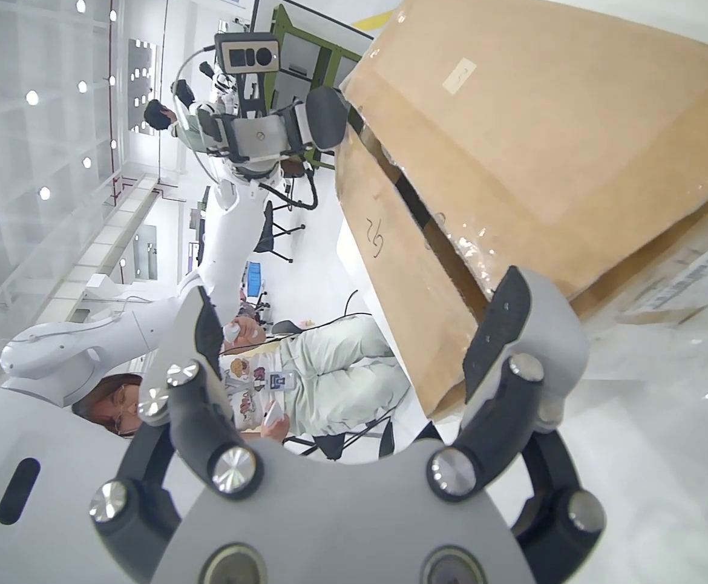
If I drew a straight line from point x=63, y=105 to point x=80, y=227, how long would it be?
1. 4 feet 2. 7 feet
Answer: 2.
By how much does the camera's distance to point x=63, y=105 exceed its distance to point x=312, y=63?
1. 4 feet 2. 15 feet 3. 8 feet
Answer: 3.
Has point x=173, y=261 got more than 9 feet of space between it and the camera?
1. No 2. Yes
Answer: 2.
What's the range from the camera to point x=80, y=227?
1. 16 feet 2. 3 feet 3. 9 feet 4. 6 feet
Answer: 1.
